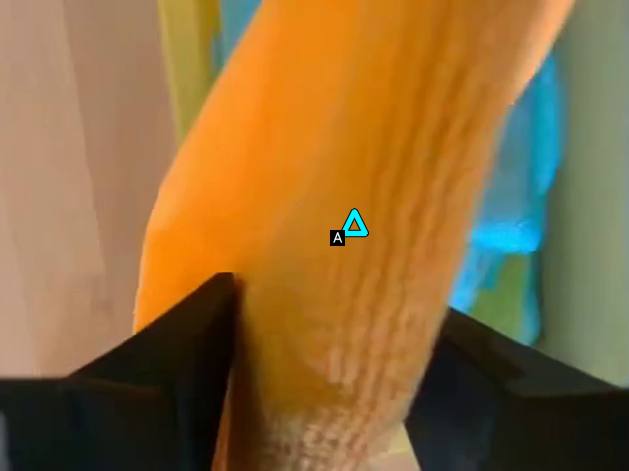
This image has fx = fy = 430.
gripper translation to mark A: Right: 0.005 metres, then up: 0.033 metres, then back: 0.029 metres
